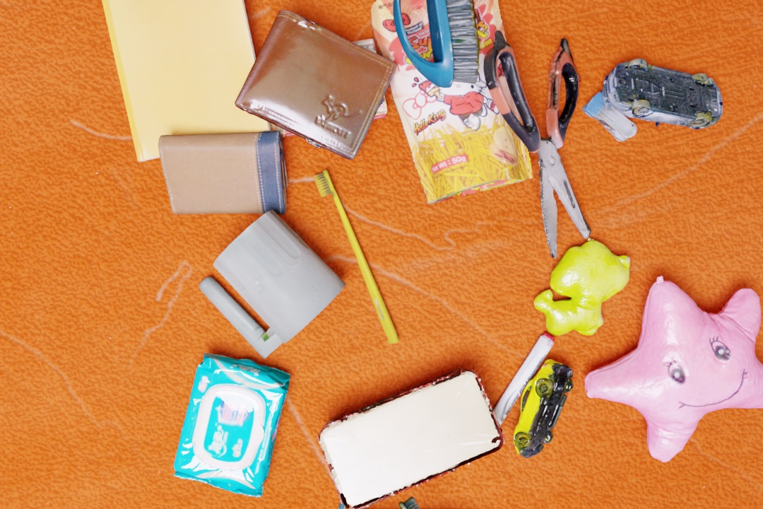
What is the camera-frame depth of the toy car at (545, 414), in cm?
66.5
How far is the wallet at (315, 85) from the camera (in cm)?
60.4
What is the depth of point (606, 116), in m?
0.643
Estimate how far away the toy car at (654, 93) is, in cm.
64.2
